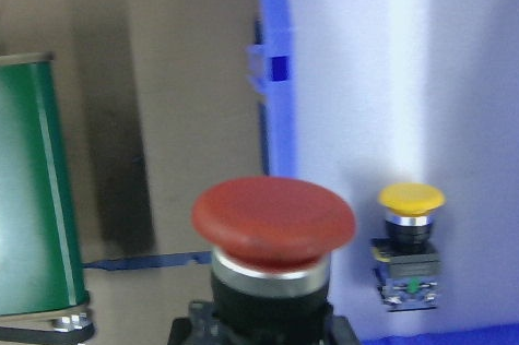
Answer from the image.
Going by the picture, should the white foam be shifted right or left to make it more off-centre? Right
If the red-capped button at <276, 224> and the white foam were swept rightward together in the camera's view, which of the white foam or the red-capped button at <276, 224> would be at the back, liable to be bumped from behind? The red-capped button
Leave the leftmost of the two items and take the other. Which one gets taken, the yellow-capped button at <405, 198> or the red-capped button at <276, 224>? The yellow-capped button
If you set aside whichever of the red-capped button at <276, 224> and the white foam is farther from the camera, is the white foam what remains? No
